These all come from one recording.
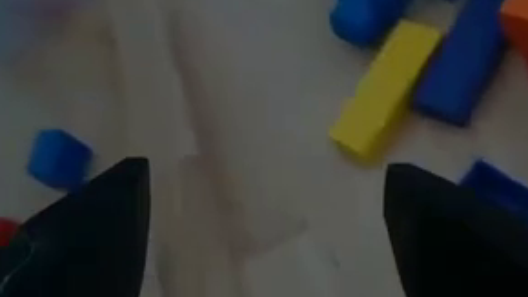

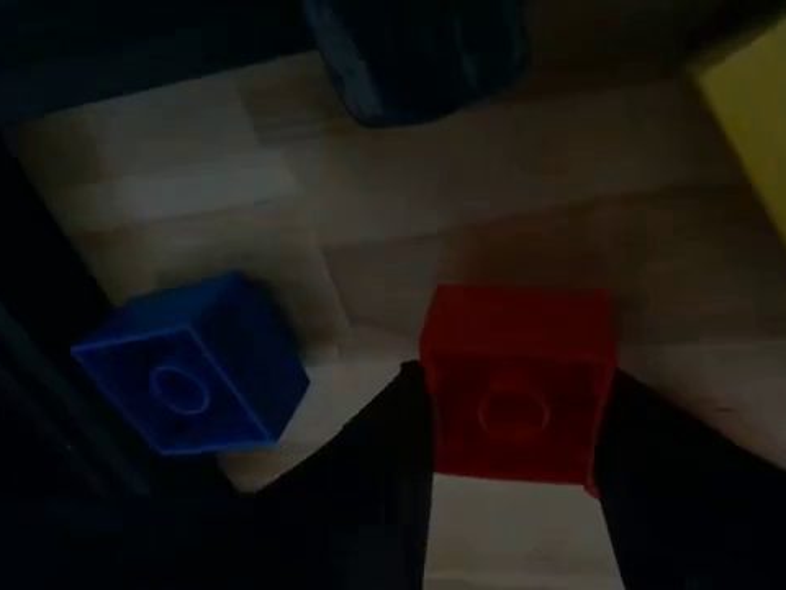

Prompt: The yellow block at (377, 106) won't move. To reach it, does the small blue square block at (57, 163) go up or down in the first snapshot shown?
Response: Up

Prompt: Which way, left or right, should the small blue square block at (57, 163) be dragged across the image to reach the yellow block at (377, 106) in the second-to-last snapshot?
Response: Right

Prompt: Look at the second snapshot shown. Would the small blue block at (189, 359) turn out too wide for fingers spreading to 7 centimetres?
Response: No

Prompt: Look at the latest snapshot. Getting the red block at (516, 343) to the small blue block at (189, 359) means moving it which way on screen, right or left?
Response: Left

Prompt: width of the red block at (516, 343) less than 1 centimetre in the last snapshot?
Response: No

